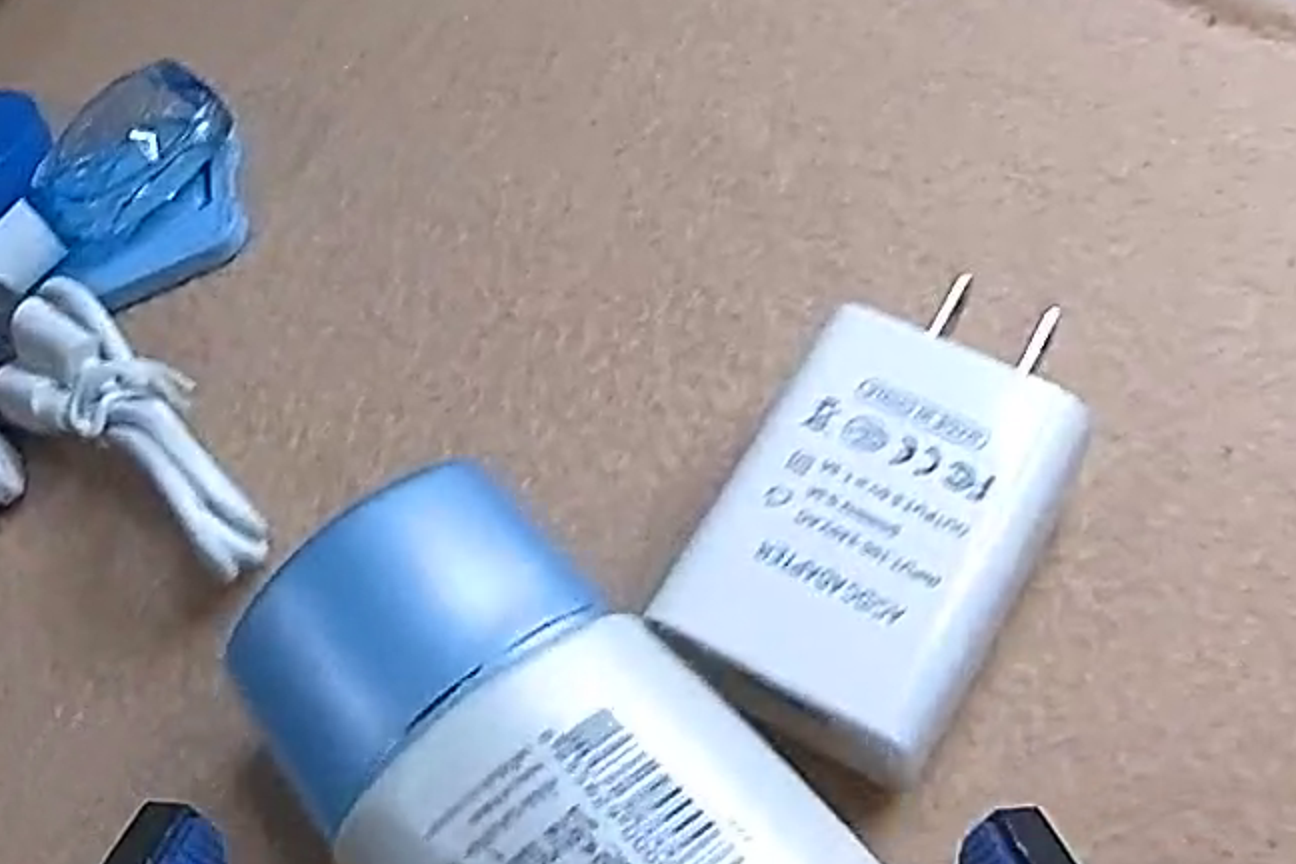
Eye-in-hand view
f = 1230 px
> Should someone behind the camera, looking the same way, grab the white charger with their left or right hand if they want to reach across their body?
Left
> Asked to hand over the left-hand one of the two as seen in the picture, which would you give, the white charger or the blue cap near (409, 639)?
The blue cap
